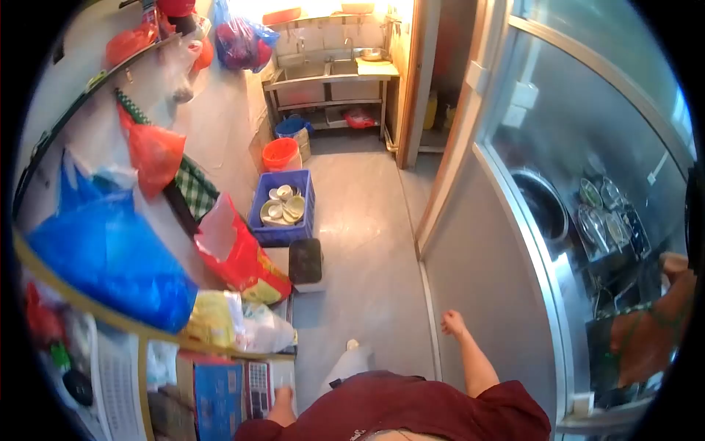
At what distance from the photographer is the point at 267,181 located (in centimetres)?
167.8

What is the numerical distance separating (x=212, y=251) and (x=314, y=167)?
1.43m

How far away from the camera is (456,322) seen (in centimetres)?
56.7

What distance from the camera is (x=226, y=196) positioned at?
0.83 meters

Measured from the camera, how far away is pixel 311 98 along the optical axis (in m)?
1.94

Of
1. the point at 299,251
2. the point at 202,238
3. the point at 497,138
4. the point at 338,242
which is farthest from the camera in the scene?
the point at 338,242

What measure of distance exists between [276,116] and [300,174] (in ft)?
2.19

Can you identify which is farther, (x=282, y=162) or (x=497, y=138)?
(x=282, y=162)

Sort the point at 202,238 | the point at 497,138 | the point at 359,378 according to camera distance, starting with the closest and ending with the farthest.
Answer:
the point at 359,378
the point at 202,238
the point at 497,138

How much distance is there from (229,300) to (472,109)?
1.01 meters

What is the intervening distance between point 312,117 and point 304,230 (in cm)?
132.7

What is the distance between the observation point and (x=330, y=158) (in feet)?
6.74

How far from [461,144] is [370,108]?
1.54m

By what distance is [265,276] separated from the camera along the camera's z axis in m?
0.96

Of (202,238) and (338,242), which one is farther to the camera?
(338,242)

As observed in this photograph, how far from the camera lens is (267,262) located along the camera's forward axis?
1010 mm

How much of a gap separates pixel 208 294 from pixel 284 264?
832 mm

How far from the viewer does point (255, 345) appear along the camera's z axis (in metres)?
0.64

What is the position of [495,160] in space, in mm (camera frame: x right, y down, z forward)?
(464, -199, 647)

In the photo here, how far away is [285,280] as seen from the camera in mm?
1204

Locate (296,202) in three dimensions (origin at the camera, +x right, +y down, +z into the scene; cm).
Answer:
(-48.3, -12.9, 171.1)

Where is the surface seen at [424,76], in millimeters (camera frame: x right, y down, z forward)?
(444, -954, 1248)
